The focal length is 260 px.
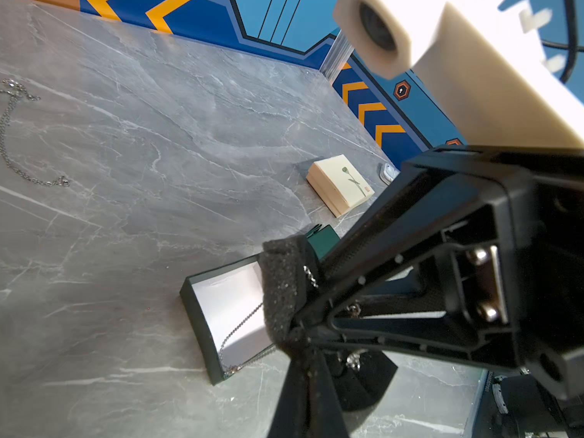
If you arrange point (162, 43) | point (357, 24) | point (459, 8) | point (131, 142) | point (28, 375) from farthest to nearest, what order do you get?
point (162, 43)
point (131, 142)
point (28, 375)
point (357, 24)
point (459, 8)

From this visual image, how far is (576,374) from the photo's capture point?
69mm

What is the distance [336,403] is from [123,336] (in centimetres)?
20.4

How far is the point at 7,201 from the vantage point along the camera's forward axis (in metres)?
0.222

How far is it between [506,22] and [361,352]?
0.115m

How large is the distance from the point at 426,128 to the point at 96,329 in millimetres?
721

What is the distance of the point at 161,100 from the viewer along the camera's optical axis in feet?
1.206

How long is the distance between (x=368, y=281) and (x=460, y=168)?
0.051 meters

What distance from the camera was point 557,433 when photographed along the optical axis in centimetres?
32.6

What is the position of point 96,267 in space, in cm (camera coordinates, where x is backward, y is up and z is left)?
(-22.7, -3.7, 16.1)

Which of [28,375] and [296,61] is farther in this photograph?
[296,61]

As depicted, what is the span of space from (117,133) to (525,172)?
359 millimetres

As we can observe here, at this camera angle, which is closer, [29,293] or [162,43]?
[29,293]

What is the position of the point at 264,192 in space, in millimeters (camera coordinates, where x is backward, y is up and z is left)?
(-368, 35, 37)

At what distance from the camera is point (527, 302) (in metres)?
0.079

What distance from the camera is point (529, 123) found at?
77 mm

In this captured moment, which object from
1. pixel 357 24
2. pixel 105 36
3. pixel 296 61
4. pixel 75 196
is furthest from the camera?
pixel 296 61

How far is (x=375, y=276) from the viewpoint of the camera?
0.300ft

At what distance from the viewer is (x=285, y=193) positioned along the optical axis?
389 mm

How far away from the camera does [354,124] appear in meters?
0.654

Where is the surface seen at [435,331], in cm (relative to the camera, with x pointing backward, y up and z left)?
(-9.7, -4.1, -5.6)

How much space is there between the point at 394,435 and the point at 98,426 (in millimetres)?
266
